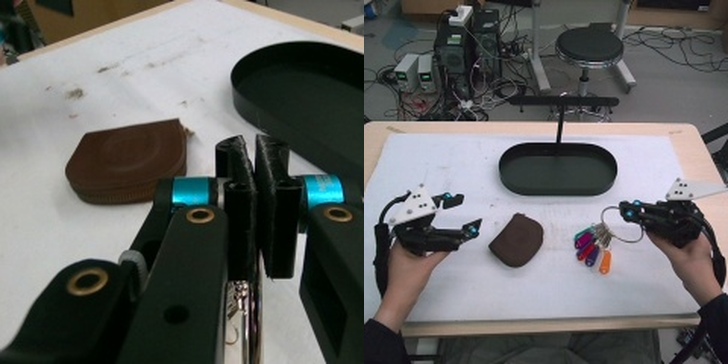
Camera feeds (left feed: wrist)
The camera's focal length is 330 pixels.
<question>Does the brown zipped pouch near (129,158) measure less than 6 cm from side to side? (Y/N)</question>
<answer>N</answer>
